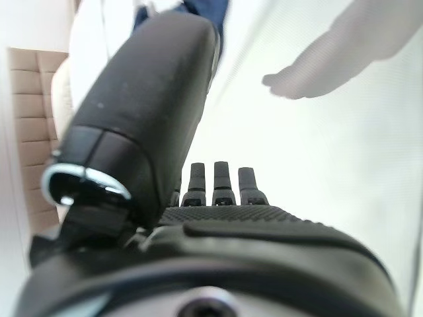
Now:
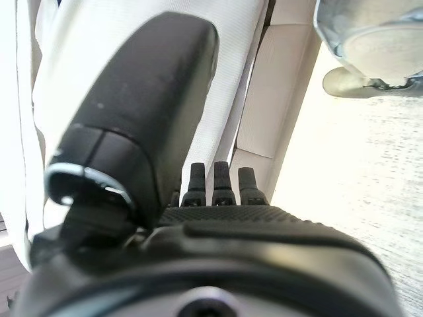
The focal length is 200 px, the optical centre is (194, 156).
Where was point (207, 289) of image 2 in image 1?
moved
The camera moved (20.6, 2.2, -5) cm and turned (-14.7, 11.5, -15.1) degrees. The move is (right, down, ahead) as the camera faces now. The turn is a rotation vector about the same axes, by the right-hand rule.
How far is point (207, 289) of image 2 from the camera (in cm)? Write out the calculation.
Same point in image 1: it moved, so can't triangulate
Estimated depth ≈ 4.7 cm
